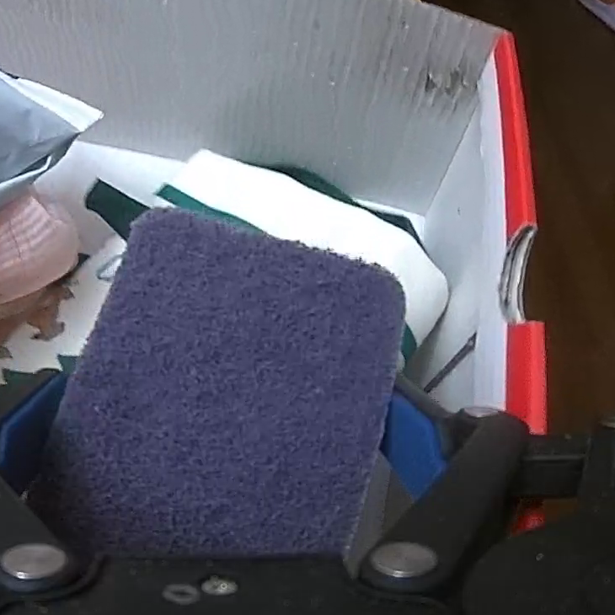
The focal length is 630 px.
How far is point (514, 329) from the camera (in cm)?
13.5
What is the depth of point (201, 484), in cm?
11.2
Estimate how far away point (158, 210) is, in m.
0.140
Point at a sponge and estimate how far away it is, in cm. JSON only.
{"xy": [232, 380], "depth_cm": 12.2}
